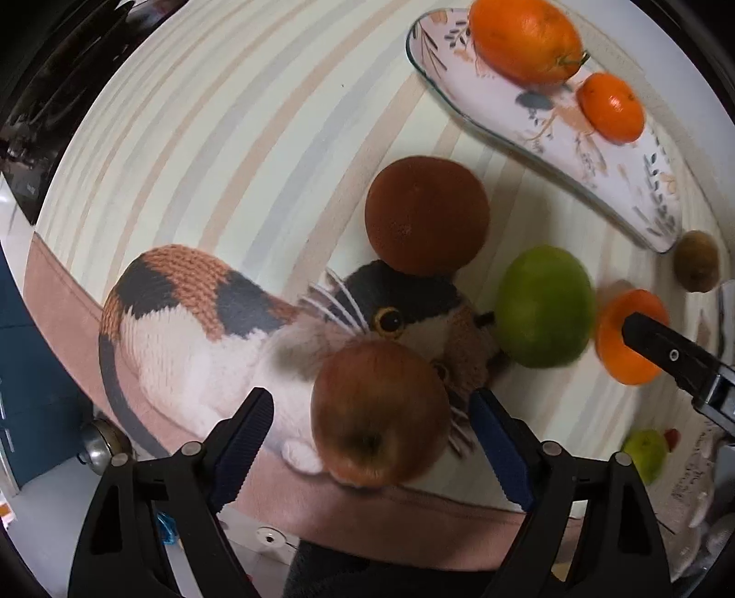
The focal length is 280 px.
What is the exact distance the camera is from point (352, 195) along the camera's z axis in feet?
0.467

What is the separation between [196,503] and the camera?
1.82 inches

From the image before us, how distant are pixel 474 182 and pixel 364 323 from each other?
0.282ft

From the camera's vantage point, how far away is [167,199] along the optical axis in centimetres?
13.9

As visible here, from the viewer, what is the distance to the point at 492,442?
0.085 metres

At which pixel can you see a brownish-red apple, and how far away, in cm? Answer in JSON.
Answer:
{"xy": [381, 414], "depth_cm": 8.9}

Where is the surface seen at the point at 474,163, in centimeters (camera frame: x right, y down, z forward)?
(6.3, -8.8, 14.3)

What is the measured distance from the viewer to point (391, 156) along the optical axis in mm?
142

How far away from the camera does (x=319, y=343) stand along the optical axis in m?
0.144

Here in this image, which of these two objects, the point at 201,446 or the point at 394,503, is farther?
the point at 394,503

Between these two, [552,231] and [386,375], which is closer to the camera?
[386,375]

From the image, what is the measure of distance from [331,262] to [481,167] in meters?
0.106

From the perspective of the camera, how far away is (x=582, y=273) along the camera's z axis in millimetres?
103

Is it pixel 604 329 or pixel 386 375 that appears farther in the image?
pixel 604 329

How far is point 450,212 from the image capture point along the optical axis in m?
0.094

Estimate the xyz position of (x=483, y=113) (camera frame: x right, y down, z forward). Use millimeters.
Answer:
(71, -123, 133)

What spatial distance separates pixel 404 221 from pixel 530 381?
125 mm

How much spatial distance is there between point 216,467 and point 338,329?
93 millimetres
